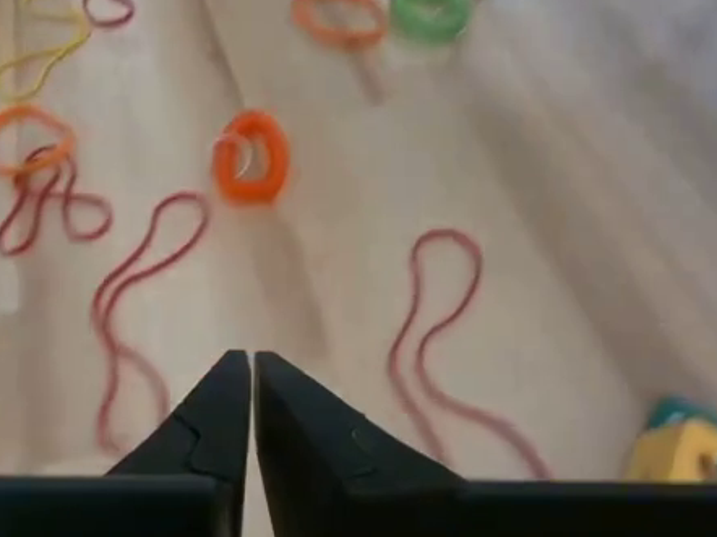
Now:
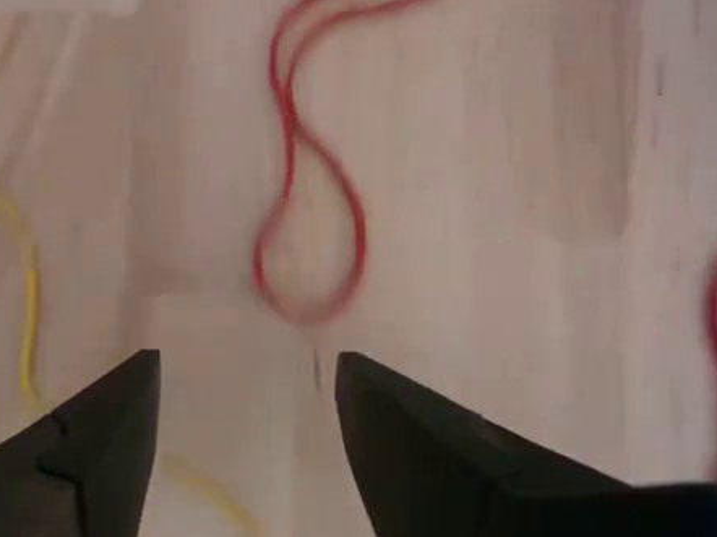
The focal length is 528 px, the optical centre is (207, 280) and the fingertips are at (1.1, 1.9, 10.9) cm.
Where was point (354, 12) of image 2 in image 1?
[137, 276]
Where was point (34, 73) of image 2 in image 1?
out of view
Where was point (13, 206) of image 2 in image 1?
out of view
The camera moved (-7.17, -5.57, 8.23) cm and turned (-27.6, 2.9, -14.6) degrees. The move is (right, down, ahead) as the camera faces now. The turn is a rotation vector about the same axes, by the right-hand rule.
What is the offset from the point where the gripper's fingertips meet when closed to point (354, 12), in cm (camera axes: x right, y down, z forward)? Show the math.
Match in image 1: (137, 276)
Lens distortion: small
Corrected for the turn = (137, 276) rotated by (27.6, -2.9, 14.6) degrees = (137, -25)
Parallax in x = 137 − 354 = -217 px
Pixels from centre = 137 − 207 = -70 px
Depth = (focal length × move right − pixels from centre × move ahead) ÷ parallax = (528 × (-7.17) − (-70) × 8.23) ÷ (-217) = (-3785.76 − (-576.1)) ÷ (-217) = -3209.66 ÷ (-217) = 14.8 cm
Right of the camera = (x − centre x) × depth ÷ focal length = (354 − 207) × 14.8 ÷ 528 = 4.1 cm
Down from the camera = (y − centre y) × depth ÷ focal length = (12 − 280) × 14.8 ÷ 528 = -7.5 cm
Offset = (right, down, depth) − fingertips = (4.1, -7.5, 14.8) − (1.1, 1.9, 10.9) = (3.0, -9.4, 3.9) cm
Is that point where the fingertips would close? no
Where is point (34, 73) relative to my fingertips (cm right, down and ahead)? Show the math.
Match in image 1: out of view, so can't triangulate
Estimated depth ≈ 14.4 cm
Right of the camera = (x − centre x) × depth ÷ focal length = (34 − 207) × 14.4 ÷ 528 = -4.7 cm
Down from the camera = (y − centre y) × depth ÷ focal length = (73 − 280) × 14.4 ÷ 528 = -5.6 cm
Offset = (right, down, depth) − fingertips = (-4.7, -5.6, 14.4) − (1.1, 1.9, 10.9) = (-5.8, -7.5, 3.5) cm
Is that point where the fingertips would close? no
